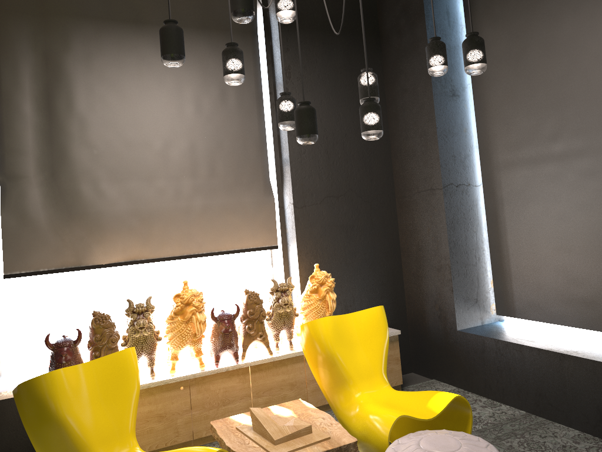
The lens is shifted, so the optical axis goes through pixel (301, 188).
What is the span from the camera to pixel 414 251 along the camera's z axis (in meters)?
4.86

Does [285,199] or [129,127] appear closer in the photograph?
[129,127]

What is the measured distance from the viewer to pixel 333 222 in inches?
187

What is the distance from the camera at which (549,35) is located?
13.0ft

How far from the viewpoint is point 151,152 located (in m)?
4.32

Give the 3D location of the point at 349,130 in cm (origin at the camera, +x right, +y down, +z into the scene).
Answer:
(46, -54, 493)

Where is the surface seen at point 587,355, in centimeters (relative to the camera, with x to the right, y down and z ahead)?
(187, 109, 340)

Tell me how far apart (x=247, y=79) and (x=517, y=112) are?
2.35m

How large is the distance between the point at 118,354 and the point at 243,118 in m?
2.41

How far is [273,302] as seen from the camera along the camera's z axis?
404 cm

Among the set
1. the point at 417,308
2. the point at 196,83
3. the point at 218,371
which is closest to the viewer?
the point at 218,371

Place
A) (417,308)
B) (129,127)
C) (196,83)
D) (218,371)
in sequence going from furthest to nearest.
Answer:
(417,308)
(196,83)
(129,127)
(218,371)

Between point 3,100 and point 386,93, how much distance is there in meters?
3.32

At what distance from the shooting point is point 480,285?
4.56 meters

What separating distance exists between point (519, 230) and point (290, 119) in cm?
230

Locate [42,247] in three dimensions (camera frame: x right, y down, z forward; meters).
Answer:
(-1.94, 0.44, 3.90)

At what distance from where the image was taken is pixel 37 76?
4.01 m

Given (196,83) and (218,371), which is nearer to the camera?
(218,371)

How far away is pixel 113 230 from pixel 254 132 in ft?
4.88

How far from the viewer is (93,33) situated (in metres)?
4.19

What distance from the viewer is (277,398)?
396 centimetres

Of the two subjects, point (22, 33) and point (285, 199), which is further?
point (285, 199)

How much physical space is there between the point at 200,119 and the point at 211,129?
13 cm
